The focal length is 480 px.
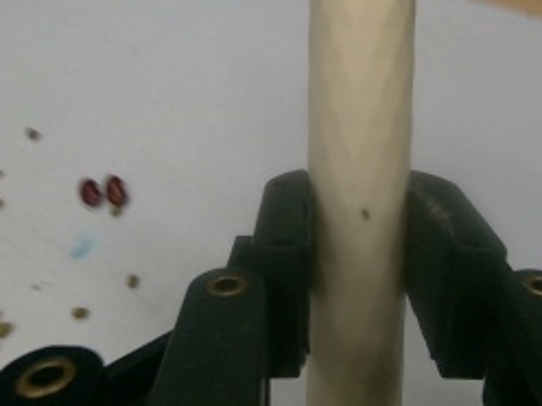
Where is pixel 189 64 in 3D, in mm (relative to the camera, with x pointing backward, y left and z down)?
(-284, 47, -82)

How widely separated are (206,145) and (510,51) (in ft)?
0.623

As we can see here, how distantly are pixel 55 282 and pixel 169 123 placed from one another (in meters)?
0.097

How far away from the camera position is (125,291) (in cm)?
19.9

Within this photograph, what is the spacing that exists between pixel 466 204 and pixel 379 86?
28mm

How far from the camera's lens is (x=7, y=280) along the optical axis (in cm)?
20.6

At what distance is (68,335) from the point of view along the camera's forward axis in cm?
19.0

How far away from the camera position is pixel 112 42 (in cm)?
30.2

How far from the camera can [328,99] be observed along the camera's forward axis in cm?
9.1

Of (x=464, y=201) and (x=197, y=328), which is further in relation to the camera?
(x=464, y=201)

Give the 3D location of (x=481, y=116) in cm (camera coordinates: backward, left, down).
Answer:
(-24.3, -11.3, -4.6)

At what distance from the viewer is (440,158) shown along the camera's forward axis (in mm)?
228

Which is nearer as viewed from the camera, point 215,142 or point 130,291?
point 130,291

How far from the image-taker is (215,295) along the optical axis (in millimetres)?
72

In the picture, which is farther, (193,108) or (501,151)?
(193,108)

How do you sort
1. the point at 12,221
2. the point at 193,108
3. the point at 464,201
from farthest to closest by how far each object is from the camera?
1. the point at 193,108
2. the point at 12,221
3. the point at 464,201

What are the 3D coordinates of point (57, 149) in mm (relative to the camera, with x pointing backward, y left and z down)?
(-250, 106, -27)

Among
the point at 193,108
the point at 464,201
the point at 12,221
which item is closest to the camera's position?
the point at 464,201

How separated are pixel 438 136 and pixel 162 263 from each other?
0.147m

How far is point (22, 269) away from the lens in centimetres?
20.9

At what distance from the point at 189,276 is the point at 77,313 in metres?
0.044

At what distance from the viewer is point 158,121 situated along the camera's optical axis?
10.12 inches

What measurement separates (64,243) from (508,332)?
0.634ft
